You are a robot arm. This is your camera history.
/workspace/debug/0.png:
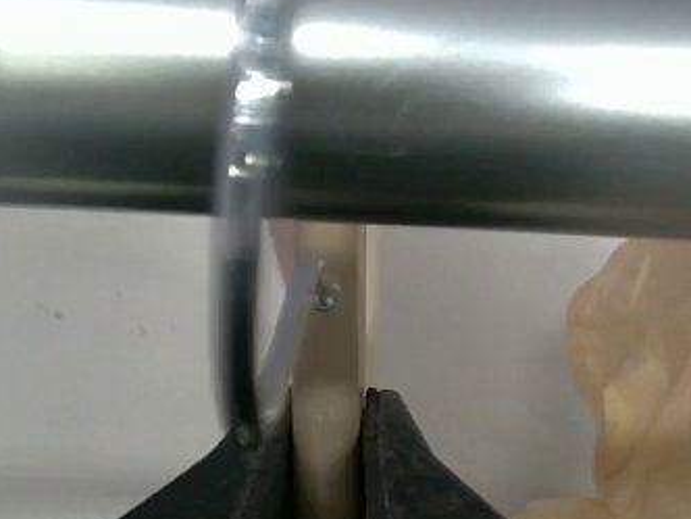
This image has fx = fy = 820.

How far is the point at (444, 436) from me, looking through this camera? ~19.5 in
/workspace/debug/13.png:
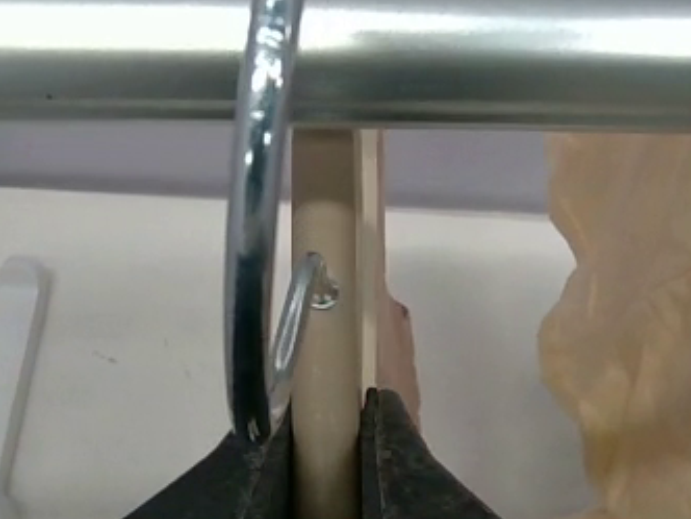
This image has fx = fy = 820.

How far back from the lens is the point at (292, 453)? ~4.5 in
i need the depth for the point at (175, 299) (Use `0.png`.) ~20.7 in
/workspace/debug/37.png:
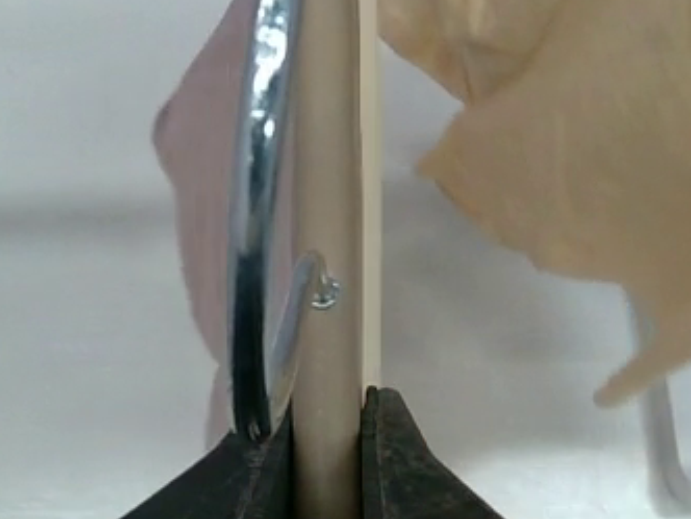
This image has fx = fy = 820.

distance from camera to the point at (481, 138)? ~13.4 in
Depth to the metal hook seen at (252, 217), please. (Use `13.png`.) ~3.3 in
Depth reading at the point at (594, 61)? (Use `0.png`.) ~3.5 in
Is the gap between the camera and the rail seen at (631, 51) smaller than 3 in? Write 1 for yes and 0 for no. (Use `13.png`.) 0
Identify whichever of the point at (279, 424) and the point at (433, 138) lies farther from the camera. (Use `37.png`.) The point at (433, 138)
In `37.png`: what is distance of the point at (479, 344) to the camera ~18.7 in
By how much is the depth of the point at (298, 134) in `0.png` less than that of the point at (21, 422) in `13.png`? 18.2 in
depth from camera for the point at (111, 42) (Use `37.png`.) ~20.7 in
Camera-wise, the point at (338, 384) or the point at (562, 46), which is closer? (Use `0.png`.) The point at (562, 46)
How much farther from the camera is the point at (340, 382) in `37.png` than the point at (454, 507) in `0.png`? 1.2 in
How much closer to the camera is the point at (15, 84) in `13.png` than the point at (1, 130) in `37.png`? 15.6 in
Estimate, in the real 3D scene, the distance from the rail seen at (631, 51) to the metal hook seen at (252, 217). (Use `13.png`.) ~2.0 in
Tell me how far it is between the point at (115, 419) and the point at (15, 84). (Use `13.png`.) ~19.1 in
